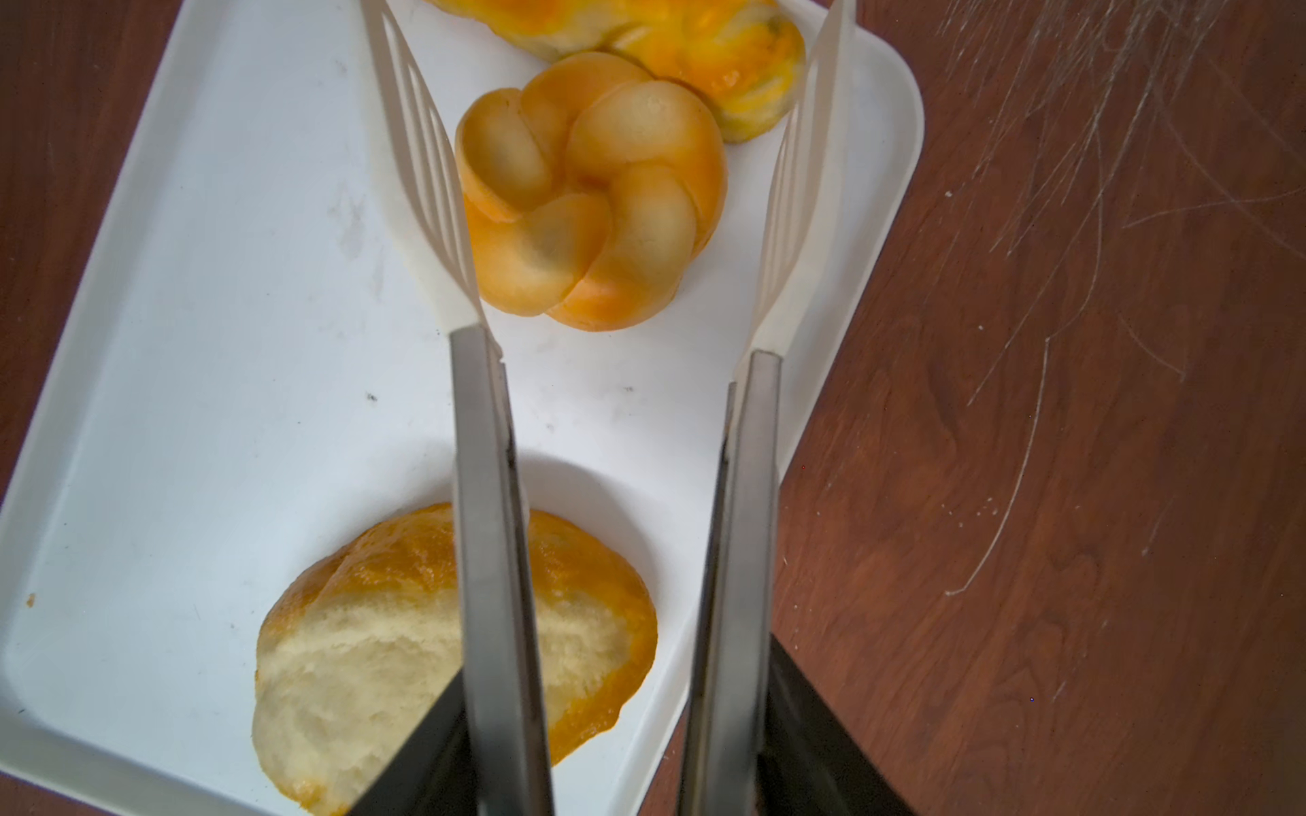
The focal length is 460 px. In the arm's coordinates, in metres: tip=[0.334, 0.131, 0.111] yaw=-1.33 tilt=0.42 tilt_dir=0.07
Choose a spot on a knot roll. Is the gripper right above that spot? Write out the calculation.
Knot roll: at (590, 190)
Going straight down, the gripper lands at: (615, 518)
Gap right in the picture ~ -0.010 m
Gap up in the picture ~ 0.113 m
Picture right, in the arm's axes = (cos(yaw), sin(yaw)) = (cos(-1.33), sin(-1.33)) = (0.238, -0.971)
Picture up, in the arm's axes = (-sin(yaw), cos(yaw)) = (0.971, 0.238)
Move = gap right * picture right + gap up * picture up = -0.010 * (0.238, -0.971) + 0.113 * (0.971, 0.238) = (0.107, 0.037) m
New position = tip + move = (0.334, 0.131) + (0.107, 0.037) = (0.441, 0.168) m
Length of the move = sqrt(0.107**2 + 0.037**2) = 0.113 m
Lined up (within 0.02 m)? 0.113 >= 0.02, so no
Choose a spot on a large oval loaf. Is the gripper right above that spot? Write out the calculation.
Large oval loaf: at (396, 649)
Going straight down, the gripper lands at: (615, 518)
Gap right in the picture ~ -0.067 m
Gap up in the picture ~ -0.021 m
Picture right, in the arm's axes = (cos(yaw), sin(yaw)) = (cos(-1.33), sin(-1.33)) = (0.238, -0.971)
Picture up, in the arm's axes = (-sin(yaw), cos(yaw)) = (0.971, 0.238)
Move = gap right * picture right + gap up * picture up = -0.067 * (0.238, -0.971) + (-0.021) * (0.971, 0.238) = (-0.036, 0.060) m
New position = tip + move = (0.334, 0.131) + (-0.036, 0.060) = (0.298, 0.191) m
Length of the move = sqrt((-0.036)**2 + 0.060**2) = 0.070 m
Lined up (within 0.02 m)? 0.070 >= 0.02, so no
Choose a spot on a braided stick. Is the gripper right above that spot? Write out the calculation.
Braided stick: at (658, 41)
Going straight down, the gripper lands at: (615, 518)
Gap right in the picture ~ 0.012 m
Gap up in the picture ~ 0.160 m
Picture right, in the arm's axes = (cos(yaw), sin(yaw)) = (cos(-1.33), sin(-1.33)) = (0.238, -0.971)
Picture up, in the arm's axes = (-sin(yaw), cos(yaw)) = (0.971, 0.238)
Move = gap right * picture right + gap up * picture up = 0.012 * (0.238, -0.971) + 0.160 * (0.971, 0.238) = (0.158, 0.026) m
New position = tip + move = (0.334, 0.131) + (0.158, 0.026) = (0.492, 0.157) m
Length of the move = sqrt(0.158**2 + 0.026**2) = 0.160 m
Lined up (within 0.02 m)? 0.160 >= 0.02, so no
